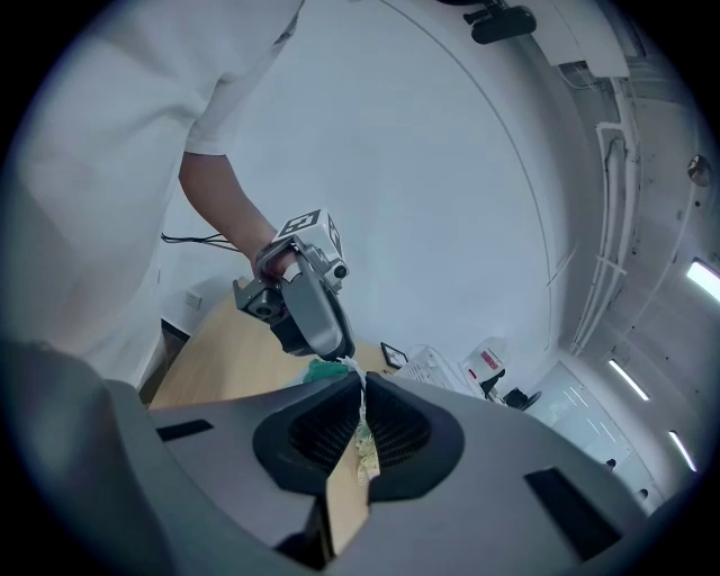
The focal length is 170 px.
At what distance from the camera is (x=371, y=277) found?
82.9 cm

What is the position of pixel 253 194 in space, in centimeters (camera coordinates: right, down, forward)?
(-42.6, -37.0, 54.4)

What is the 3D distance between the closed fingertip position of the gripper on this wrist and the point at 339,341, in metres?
0.029

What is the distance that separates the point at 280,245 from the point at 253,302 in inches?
2.91

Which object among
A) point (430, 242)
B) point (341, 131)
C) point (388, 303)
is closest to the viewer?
point (341, 131)

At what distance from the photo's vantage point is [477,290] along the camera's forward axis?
104.2cm

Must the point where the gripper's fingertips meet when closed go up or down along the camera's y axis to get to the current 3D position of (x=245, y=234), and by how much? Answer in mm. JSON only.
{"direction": "up", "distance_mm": 129}

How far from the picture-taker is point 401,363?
0.865 meters

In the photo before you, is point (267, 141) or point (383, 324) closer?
point (267, 141)

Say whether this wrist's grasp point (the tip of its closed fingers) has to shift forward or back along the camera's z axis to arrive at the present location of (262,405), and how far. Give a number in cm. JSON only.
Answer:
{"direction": "back", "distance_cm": 4.8}

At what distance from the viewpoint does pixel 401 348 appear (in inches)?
44.52

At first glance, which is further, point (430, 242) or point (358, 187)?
point (430, 242)

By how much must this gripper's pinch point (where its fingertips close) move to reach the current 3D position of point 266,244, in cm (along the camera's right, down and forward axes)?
(-12.3, -11.3, 10.0)

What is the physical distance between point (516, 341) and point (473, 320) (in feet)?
4.064

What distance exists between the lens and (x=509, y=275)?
1.052 metres

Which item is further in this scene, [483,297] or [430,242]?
[483,297]

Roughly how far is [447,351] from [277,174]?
63.27 inches

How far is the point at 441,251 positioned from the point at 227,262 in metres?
1.044

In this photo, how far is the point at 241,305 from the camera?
0.577ft

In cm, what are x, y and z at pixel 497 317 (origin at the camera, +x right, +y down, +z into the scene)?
(119.5, 25.6, 126.6)

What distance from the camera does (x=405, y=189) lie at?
26.15 inches

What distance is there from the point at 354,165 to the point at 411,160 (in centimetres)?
24.6

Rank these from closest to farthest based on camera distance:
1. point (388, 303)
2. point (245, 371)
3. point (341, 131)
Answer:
1. point (245, 371)
2. point (341, 131)
3. point (388, 303)

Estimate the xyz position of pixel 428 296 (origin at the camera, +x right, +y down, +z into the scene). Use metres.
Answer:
(0.383, 0.044, 0.965)

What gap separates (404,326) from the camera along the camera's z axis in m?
1.041

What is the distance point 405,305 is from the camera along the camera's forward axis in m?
0.959

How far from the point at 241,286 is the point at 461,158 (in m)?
1.098
